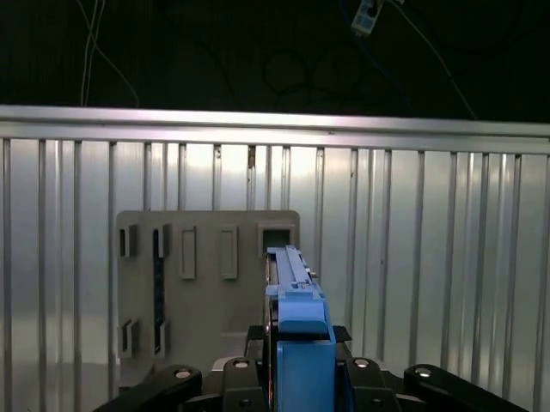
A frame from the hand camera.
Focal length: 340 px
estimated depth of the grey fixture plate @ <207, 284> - 15.2 in
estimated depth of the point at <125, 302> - 15.2 in
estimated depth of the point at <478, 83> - 48.9 in
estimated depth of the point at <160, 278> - 15.0 in
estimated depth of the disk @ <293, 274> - 6.9 in
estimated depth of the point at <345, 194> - 15.8 in
